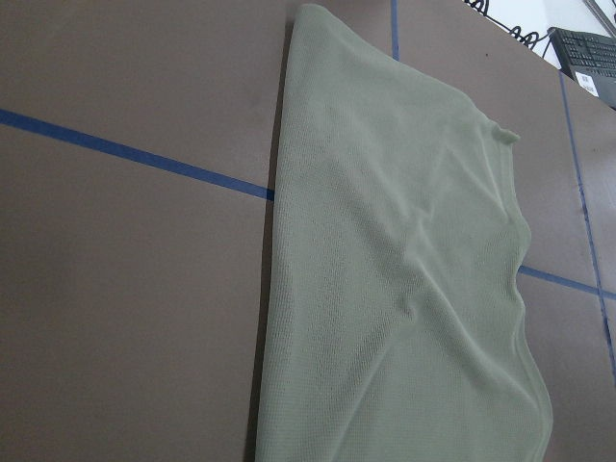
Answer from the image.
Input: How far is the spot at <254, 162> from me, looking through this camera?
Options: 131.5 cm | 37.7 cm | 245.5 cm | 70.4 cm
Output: 37.7 cm
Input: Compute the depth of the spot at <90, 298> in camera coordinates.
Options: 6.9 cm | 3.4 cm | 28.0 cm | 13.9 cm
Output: 28.0 cm
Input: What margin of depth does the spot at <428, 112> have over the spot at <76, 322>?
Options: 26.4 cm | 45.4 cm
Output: 26.4 cm
